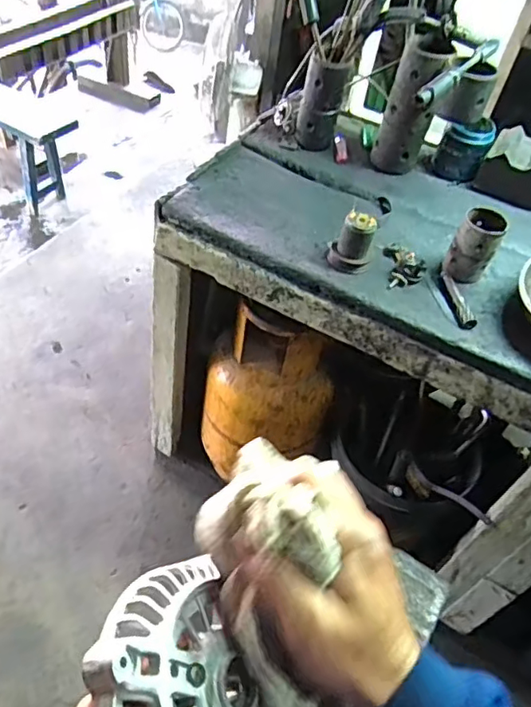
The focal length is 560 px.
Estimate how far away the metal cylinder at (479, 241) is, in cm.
91.9
